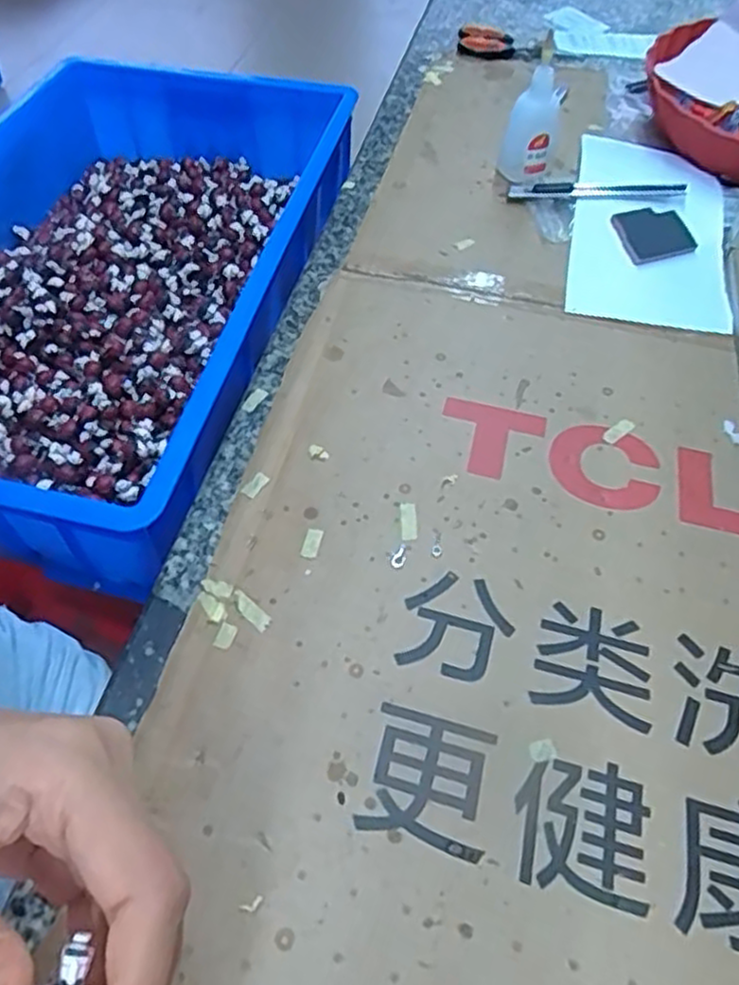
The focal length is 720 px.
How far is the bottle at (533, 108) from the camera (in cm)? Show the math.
Endpoints: (553, 33), (507, 182)
Physical size ~ 11.6 cm
Size in pixels = sqrt((553 - 507)**2 + (182 - 33)**2) = 156 px
Distance = focal length * physical size / size in pixels = 720 * 11.6 / 156 = 53.5 cm
